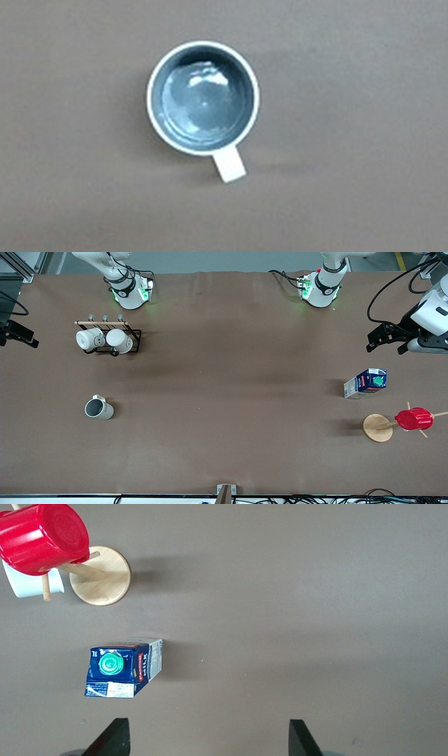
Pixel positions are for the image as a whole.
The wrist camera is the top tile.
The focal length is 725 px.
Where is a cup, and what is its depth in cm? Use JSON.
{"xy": [204, 100], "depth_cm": 58.1}
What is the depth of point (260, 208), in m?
0.612
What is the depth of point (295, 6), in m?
0.589
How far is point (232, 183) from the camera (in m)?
0.610
